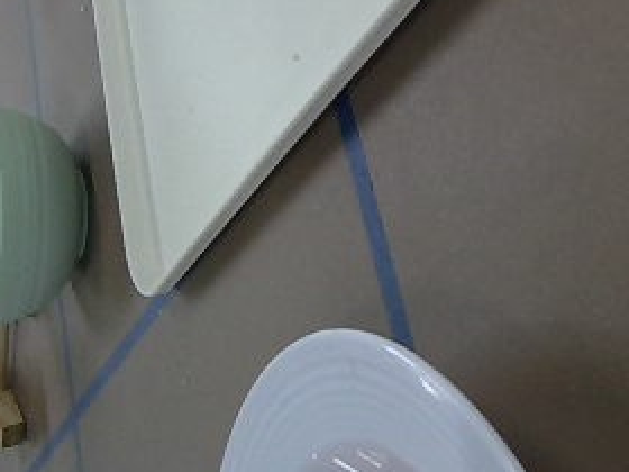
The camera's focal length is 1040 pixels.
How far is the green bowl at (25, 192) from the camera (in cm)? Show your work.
Physical size ~ 11.8 cm
Edge pixels: (23, 113), (23, 315)
Size in pixels = 315 - 113 = 202 px
Distance from the camera = focal length * physical size / size in pixels = 1040 * 11.8 / 202 = 60.8 cm
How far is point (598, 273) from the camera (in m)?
0.24
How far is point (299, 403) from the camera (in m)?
0.30
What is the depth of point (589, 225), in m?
0.24
